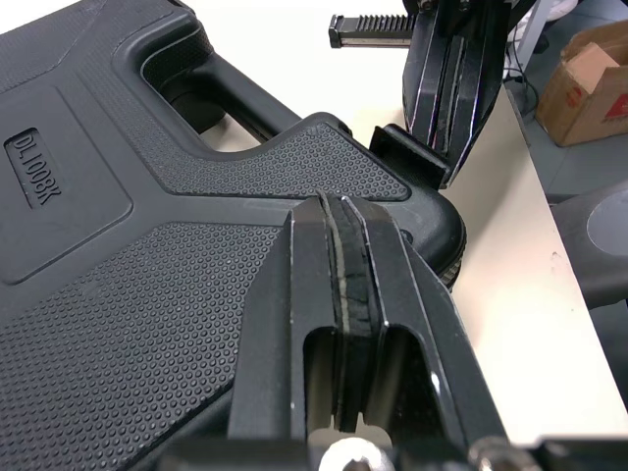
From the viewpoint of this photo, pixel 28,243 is 12.4 cm away.
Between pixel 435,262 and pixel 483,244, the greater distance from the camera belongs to pixel 483,244.
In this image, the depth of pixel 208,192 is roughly 12.6 cm.
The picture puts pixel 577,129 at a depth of 87.4 cm.
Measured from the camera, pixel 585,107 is 84.1 cm away.
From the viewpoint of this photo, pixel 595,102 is 83.4 cm away.
